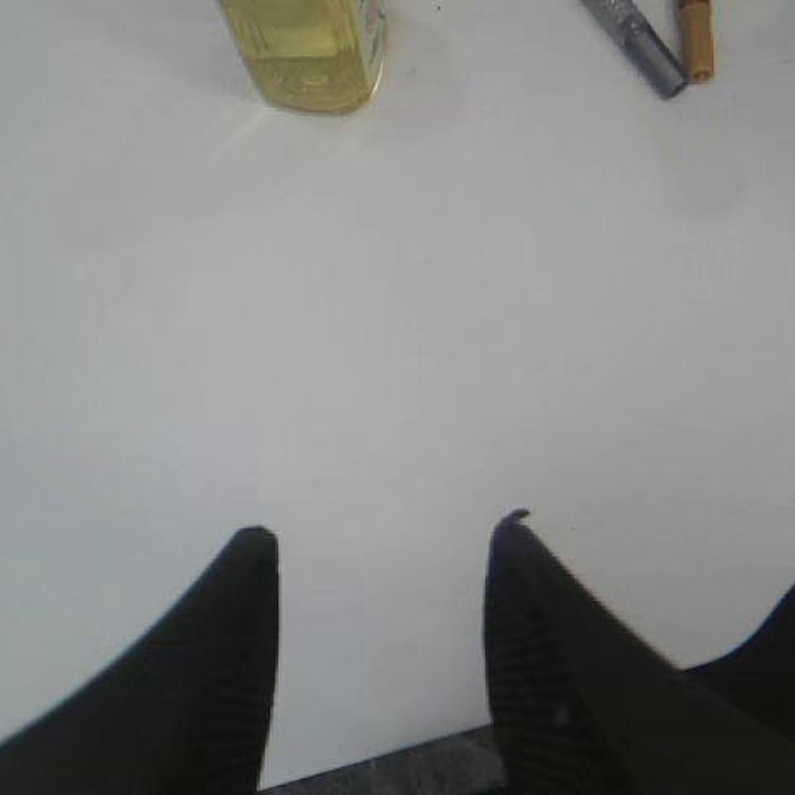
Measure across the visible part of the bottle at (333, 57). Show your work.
Physical size ≈ 6.8 cm
Edge pixels: (240, 57), (385, 57)
Apparent size = 385 − 240 = 145 px
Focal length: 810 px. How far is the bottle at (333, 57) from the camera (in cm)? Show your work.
Depth = focal length × physical size / apparent size = 810 × 6.8 / 145 = 38.0 cm
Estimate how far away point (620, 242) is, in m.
0.366
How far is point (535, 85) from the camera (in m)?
0.383
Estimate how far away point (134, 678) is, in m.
0.079
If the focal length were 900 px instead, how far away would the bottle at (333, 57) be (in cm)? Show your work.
Depth = focal length × physical size / apparent size = 900 × 6.8 / 145 = 42.2 cm
